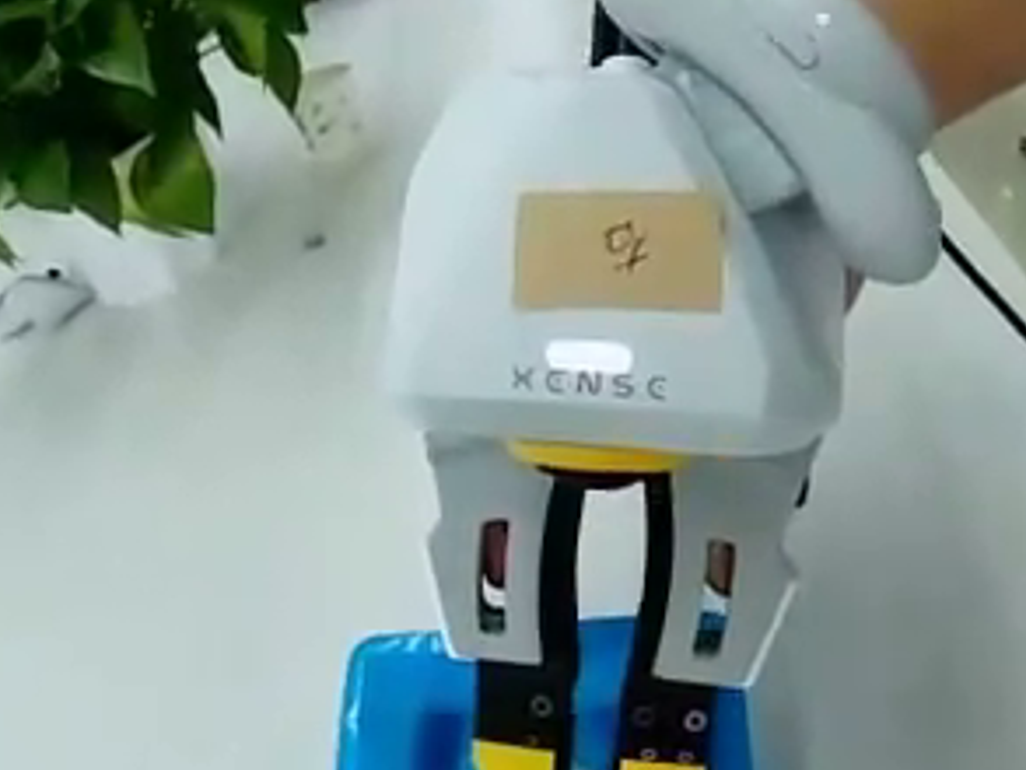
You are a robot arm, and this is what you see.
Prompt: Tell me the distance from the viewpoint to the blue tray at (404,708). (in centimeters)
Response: 24.3

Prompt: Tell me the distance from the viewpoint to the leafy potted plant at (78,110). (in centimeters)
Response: 34.7

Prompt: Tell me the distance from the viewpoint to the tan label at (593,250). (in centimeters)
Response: 8.9

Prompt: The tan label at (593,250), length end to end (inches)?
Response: 1.0

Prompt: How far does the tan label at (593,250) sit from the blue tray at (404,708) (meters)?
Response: 0.198

